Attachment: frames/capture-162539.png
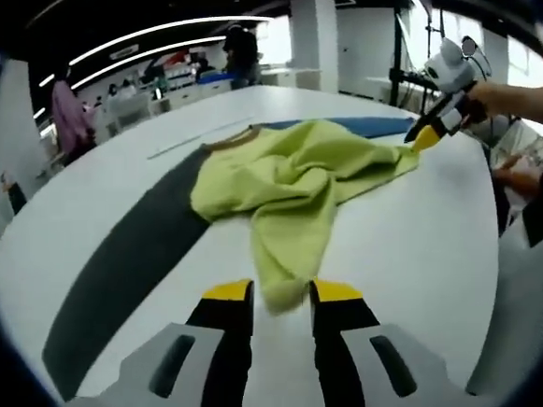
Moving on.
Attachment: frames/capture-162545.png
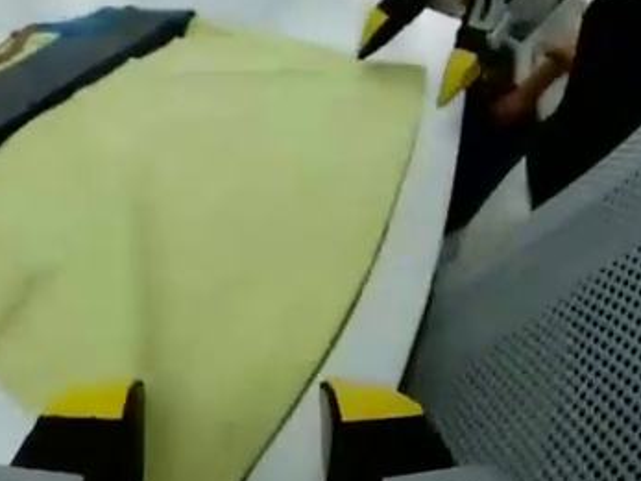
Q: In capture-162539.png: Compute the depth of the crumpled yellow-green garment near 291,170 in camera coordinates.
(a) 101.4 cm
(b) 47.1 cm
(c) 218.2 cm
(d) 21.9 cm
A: d
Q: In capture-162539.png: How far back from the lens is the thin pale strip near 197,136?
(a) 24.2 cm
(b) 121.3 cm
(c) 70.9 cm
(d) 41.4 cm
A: d
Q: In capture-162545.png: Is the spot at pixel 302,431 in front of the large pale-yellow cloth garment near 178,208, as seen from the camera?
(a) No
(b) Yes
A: b
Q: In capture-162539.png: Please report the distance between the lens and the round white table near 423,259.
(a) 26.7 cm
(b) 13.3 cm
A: b
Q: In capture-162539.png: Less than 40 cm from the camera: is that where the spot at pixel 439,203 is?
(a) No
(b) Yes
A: b
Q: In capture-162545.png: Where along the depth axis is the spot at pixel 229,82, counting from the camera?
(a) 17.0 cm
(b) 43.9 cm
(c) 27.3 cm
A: c
